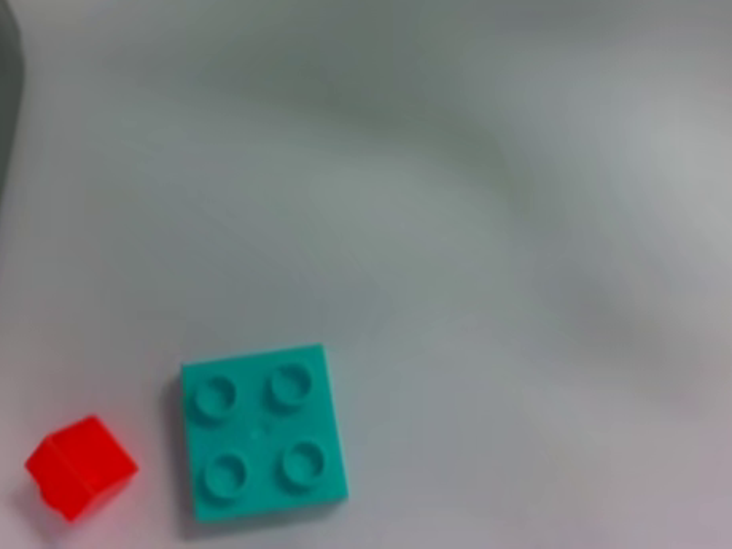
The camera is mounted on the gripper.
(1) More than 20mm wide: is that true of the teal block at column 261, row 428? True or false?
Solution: true
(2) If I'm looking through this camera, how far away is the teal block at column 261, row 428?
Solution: The camera is separated from the teal block at column 261, row 428 by 19.9cm.
